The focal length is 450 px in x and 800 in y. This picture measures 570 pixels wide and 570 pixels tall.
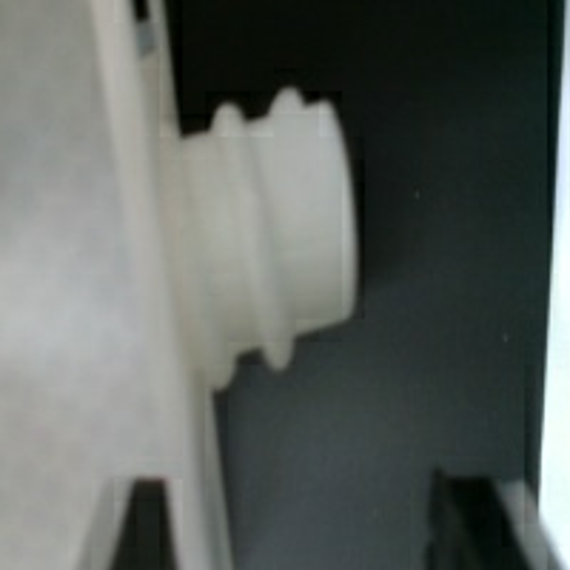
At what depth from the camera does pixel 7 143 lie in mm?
89

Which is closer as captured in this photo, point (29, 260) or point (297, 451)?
point (29, 260)

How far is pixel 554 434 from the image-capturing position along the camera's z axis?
129mm

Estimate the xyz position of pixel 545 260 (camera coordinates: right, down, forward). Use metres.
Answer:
(0.067, -0.004, 0.118)

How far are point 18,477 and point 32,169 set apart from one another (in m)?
0.04

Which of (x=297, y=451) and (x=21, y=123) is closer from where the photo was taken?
(x=21, y=123)

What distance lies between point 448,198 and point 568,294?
0.04 m

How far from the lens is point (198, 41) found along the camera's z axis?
9.5 cm

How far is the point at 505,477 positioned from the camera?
5.08 inches

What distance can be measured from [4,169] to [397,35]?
8.4cm

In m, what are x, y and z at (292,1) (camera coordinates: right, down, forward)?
(0.002, -0.034, 0.096)

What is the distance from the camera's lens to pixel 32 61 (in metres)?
0.09

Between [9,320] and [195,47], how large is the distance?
0.05 m

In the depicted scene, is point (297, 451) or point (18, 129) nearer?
point (18, 129)

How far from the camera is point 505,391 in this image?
0.12m

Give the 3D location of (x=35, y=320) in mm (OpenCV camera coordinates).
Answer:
(-53, 4, 96)

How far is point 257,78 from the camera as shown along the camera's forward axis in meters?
0.10

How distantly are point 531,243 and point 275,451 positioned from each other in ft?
0.24

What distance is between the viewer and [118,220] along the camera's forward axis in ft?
0.31

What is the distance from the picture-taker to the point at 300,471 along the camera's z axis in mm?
118

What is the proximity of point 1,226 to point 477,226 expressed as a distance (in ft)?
0.35
